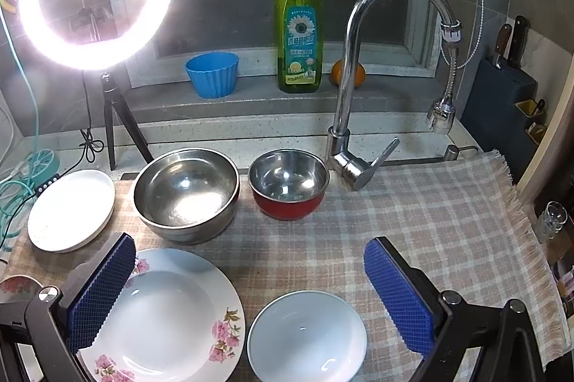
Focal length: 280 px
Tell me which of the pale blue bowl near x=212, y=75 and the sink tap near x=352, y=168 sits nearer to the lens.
The sink tap is in front.
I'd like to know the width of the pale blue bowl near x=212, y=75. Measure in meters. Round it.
Just about 0.10 meters.
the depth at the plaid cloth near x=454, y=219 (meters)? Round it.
That's 0.34 meters.
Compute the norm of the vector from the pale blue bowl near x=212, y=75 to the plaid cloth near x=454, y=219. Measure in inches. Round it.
Around 20 inches.
